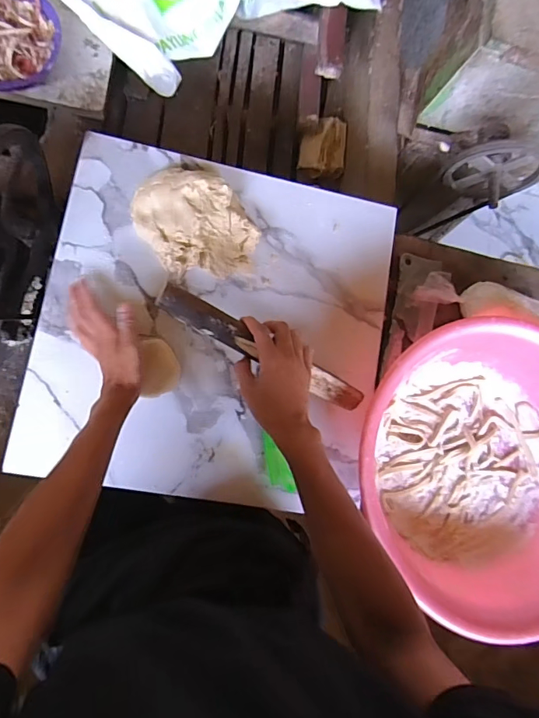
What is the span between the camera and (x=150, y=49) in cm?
82.8

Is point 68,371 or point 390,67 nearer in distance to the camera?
point 68,371

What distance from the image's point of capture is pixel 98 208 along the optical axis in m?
0.633

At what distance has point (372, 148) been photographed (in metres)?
0.982

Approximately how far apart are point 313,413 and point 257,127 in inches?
32.08

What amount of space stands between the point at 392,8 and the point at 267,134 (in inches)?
15.39

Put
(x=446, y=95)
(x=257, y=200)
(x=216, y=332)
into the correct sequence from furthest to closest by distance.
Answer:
(x=446, y=95) → (x=257, y=200) → (x=216, y=332)

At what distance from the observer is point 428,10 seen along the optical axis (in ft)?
4.806

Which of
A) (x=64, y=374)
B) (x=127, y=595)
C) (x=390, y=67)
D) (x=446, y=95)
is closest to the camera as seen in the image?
(x=127, y=595)

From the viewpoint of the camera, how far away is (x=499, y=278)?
0.792 meters

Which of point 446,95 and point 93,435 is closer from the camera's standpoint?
point 93,435

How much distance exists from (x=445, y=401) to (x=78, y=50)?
37.78 inches

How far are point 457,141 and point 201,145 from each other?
59.9cm

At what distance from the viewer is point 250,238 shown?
0.652 metres

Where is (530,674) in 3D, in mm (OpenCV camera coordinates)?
(961, 1166, 1697)

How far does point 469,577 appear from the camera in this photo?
682 mm

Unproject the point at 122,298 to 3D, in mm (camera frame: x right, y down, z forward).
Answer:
(-209, -86, 624)

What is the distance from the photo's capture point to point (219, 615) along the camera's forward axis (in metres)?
0.370

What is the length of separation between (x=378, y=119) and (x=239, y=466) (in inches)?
32.82

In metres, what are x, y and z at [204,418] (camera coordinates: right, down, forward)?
(-0.094, 0.084, 0.634)

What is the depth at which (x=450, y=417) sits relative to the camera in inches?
28.41

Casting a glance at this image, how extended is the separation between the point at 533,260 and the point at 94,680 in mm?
2022

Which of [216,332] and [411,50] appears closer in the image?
[216,332]
